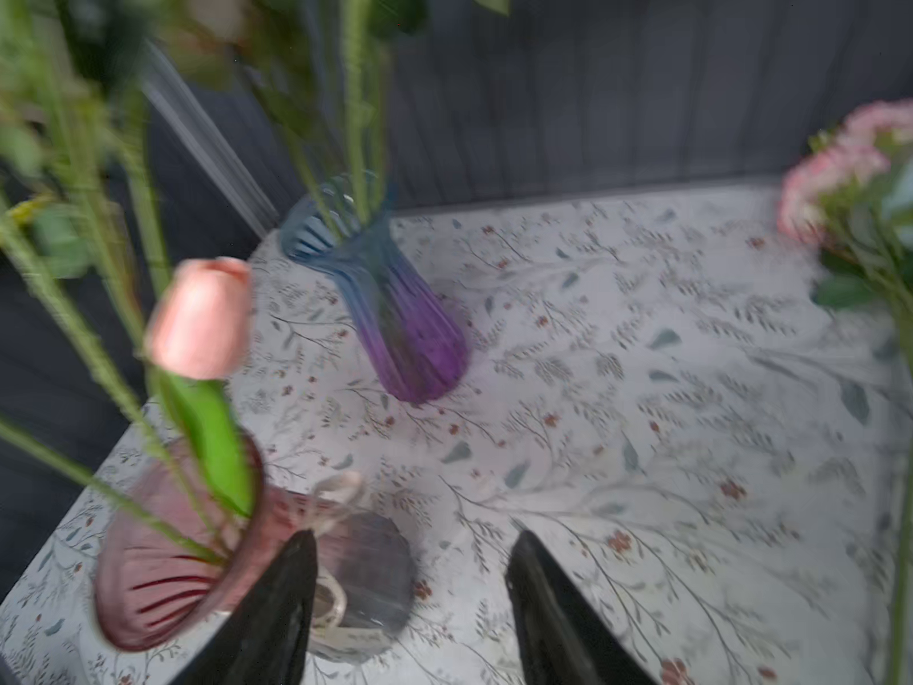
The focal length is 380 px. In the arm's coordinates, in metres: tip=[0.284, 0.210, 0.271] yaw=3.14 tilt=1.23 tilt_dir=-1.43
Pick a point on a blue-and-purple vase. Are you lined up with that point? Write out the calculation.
Blue-and-purple vase: pixel (413, 341)
Spot straight below the gripper: (544, 649)
Error right in the picture ≈ -0.061 m
Error up in the picture ≈ 0.217 m
Picture right, in the arm's axes = (cos(yaw), sin(yaw)) = (cos(3.14), sin(3.14)) = (-1.000, 0.002)
Picture up, in the arm's axes = (-sin(yaw), cos(yaw)) = (-0.002, -1.000)
Move = error right × picture right + error up × picture up = -0.061 × (-1.000, 0.002) + 0.217 × (-0.002, -1.000) = (0.061, -0.217) m
Goal = tip + move = (0.284, 0.210) + (0.061, -0.217) = (0.345, -0.007) m
Length of the move = √(0.061² + (-0.217)²) = 0.225 m
Lined up (within 0.02 m)? 0.225 ≥ 0.02, so no
